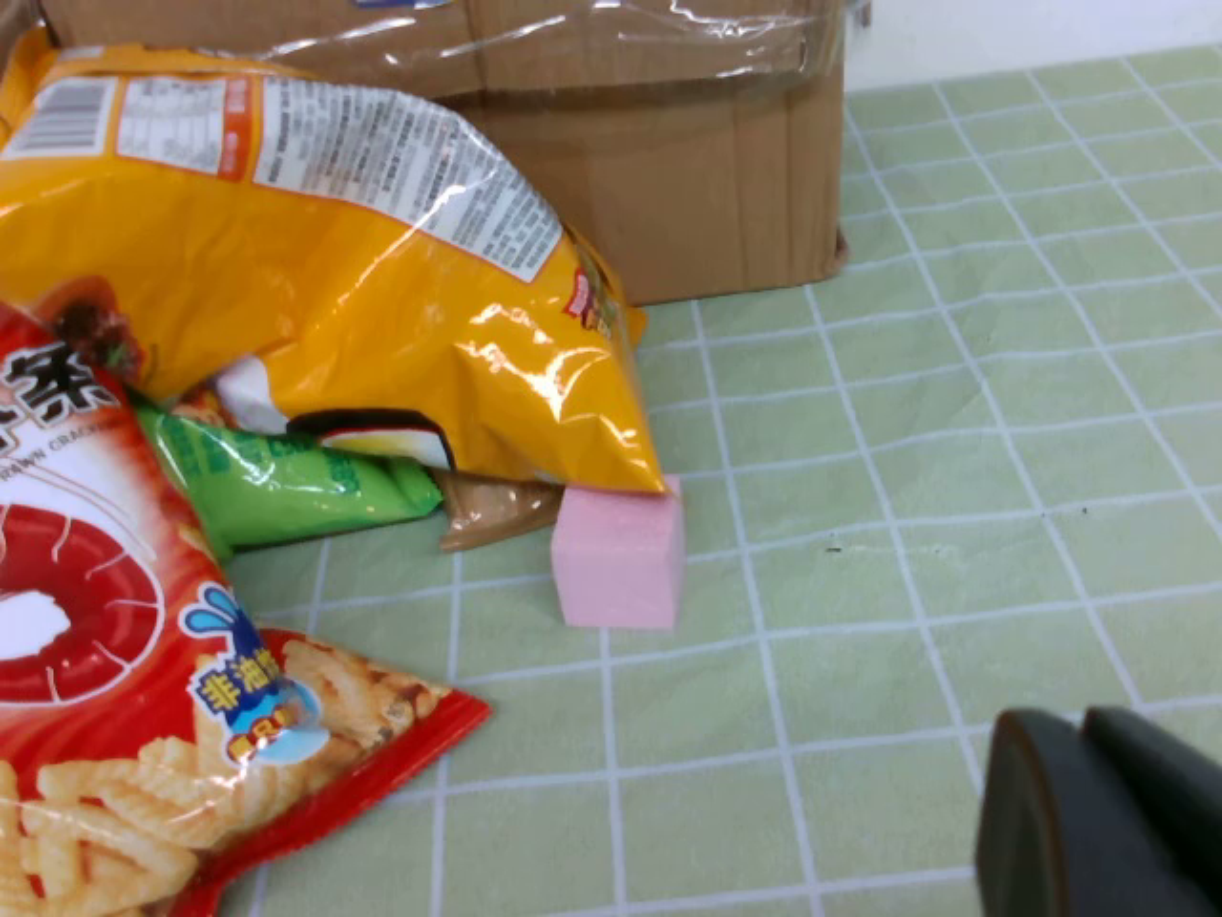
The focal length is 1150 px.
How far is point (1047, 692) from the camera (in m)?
0.34
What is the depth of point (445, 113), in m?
0.35
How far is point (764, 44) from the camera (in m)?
0.42
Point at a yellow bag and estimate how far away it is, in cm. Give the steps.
Pixel: (327, 247)
Edges: (303, 429), (375, 88)
Size in pixels = √((375 − 303)² + (429 − 88)²) = 349 px
Physical size ≈ 10.9 cm
Distance from the camera = focal length × physical size / size in pixels = 1150 × 10.9 / 349 = 35.9 cm
